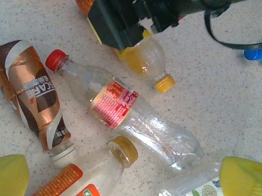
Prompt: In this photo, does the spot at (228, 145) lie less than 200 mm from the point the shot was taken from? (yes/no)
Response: No

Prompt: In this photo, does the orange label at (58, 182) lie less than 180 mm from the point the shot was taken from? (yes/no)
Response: No

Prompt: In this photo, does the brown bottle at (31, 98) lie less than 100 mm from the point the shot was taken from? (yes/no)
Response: No

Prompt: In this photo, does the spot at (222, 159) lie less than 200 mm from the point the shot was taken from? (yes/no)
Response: No

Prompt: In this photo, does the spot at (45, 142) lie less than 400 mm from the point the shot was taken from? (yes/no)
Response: Yes

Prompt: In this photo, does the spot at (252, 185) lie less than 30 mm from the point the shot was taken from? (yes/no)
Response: No

